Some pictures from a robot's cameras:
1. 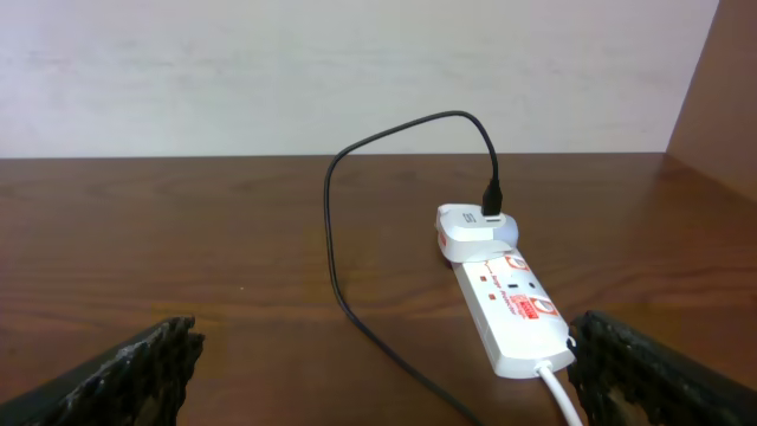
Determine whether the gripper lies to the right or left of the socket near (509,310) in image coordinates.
left

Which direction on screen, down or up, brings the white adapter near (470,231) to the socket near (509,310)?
down

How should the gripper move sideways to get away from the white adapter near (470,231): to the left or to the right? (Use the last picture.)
left

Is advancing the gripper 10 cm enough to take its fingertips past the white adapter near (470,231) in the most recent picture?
no

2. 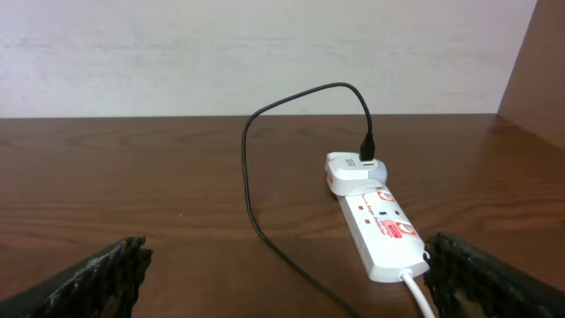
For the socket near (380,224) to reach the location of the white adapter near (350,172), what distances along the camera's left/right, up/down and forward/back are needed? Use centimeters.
2.3 to the left, 5.4 up and 3.6 forward

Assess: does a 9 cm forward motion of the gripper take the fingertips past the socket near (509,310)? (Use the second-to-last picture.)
no

